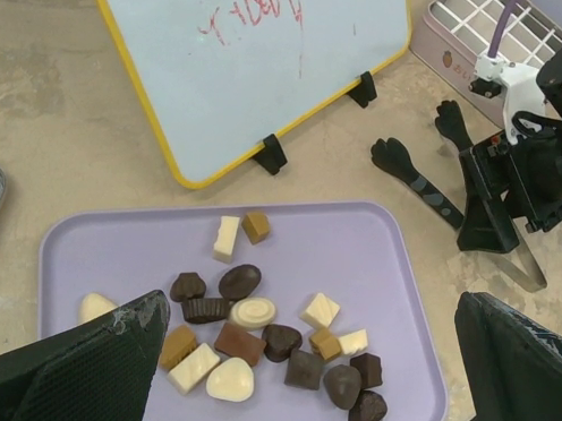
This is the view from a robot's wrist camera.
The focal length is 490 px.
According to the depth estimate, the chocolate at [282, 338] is 38.4 centimeters from the camera.
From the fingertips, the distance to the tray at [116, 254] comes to 29.3 centimeters.
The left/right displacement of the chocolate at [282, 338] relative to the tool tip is 4.4 centimeters to the left.
